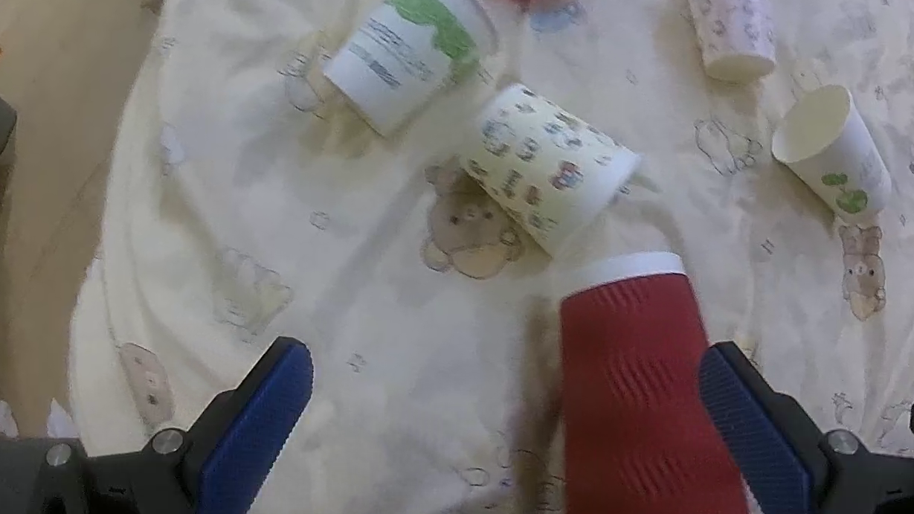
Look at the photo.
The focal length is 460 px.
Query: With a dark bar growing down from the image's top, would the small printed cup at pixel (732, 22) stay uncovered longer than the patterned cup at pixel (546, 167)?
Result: No
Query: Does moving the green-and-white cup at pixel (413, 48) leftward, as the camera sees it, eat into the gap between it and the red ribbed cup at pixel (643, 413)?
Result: No
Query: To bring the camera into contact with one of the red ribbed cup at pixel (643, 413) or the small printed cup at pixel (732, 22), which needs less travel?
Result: The red ribbed cup
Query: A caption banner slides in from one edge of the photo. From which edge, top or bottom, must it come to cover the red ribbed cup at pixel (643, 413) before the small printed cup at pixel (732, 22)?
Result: Bottom
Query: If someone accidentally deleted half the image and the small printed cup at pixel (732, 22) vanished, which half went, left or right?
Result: Right
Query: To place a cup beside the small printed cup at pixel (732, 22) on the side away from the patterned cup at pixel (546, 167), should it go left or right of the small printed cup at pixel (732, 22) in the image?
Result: Right
